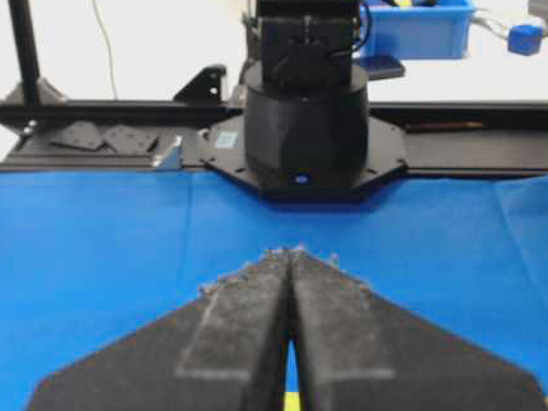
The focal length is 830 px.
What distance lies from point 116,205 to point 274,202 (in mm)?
147

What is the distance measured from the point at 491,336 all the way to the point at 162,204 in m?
0.689

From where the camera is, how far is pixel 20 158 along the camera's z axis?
86.7 cm

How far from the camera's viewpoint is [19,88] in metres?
0.963

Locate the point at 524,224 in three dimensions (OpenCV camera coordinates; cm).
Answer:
(22.8, 1.7, 74.8)

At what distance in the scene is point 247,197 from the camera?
2.590 ft

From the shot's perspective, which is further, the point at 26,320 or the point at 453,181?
the point at 453,181

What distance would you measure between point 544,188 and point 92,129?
0.485 m

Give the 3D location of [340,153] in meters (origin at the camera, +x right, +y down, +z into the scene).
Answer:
(0.064, -0.050, 0.795)

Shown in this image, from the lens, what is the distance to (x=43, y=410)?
3.14 inches

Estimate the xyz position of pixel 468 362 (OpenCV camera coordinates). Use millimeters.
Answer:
(22, 18, 93)

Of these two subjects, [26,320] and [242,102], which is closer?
[26,320]

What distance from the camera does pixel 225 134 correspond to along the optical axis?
0.868 m

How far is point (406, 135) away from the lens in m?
0.907

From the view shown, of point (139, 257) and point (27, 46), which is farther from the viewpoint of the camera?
point (27, 46)

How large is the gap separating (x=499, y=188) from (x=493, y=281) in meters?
0.159

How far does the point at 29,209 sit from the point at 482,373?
72.5 cm

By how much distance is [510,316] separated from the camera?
627 mm

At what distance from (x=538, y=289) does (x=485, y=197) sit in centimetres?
15.2

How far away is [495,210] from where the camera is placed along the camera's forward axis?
0.769 meters

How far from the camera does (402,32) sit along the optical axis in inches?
83.48
